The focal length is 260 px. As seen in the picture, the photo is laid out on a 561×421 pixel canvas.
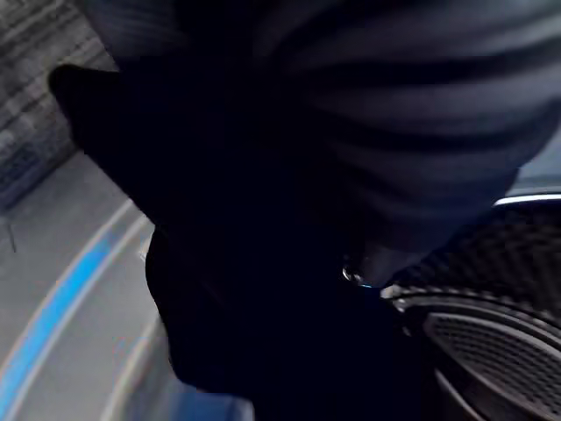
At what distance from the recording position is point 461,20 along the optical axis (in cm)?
5.2

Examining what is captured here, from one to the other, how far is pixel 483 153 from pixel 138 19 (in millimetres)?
97

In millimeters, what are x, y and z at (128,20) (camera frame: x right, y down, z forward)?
(-46, -57, 76)

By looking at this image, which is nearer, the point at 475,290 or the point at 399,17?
the point at 399,17

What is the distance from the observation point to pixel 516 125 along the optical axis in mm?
71

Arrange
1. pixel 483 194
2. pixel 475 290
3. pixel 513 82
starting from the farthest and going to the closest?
1. pixel 475 290
2. pixel 513 82
3. pixel 483 194

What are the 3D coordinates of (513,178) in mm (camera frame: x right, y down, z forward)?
(53, -9, 62)

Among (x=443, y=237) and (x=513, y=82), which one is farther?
(x=513, y=82)

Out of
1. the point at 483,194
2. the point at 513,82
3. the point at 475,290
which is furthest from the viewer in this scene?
the point at 475,290

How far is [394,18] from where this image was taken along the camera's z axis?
0.184ft

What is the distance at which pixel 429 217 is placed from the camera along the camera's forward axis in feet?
0.172

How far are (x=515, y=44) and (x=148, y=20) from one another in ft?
0.301

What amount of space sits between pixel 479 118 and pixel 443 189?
4.5 centimetres

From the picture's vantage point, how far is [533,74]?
0.075 metres

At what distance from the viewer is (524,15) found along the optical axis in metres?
0.051

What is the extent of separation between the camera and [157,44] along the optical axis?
0.242 feet

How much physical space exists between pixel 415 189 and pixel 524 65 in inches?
1.77

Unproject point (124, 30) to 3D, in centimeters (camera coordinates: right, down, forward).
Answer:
(-4.7, -5.5, 7.7)

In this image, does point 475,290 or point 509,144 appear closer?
point 509,144

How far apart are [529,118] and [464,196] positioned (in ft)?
0.149

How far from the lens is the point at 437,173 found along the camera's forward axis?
7.5 centimetres

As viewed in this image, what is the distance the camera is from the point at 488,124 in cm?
7.8
